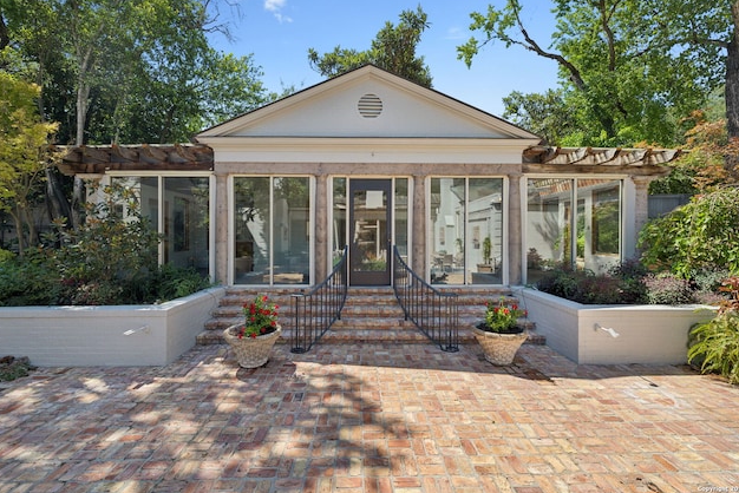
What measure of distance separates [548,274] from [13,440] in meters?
8.78

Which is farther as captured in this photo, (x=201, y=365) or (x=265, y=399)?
(x=201, y=365)

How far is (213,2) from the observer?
14.3 m

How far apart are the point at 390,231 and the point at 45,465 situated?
6462 millimetres

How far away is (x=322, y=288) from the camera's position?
291 inches

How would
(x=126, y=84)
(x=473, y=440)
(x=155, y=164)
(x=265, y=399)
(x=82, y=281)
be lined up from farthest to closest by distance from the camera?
(x=126, y=84)
(x=155, y=164)
(x=82, y=281)
(x=265, y=399)
(x=473, y=440)

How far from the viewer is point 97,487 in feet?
8.50

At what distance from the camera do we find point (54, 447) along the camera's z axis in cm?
309

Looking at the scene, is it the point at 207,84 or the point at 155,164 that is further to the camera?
the point at 207,84

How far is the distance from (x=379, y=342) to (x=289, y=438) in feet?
10.1

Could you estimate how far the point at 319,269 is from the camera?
7.89 metres

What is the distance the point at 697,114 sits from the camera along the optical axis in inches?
420

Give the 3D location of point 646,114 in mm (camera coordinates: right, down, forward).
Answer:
(11129, -5290, 14093)

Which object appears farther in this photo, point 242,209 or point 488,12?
point 488,12

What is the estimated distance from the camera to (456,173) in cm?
792

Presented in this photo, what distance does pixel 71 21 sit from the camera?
1224 centimetres

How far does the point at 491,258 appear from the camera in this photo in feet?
26.5

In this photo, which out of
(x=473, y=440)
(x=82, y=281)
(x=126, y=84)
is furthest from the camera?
(x=126, y=84)

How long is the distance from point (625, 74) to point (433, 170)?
1146 cm

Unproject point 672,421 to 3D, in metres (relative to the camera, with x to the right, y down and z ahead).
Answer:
(3.09, 1.79, 3.56)

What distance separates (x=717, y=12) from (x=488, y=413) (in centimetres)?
1674

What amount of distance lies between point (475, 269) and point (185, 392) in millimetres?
6186

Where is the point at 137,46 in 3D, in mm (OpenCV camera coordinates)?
(-9221, -7949, 13939)
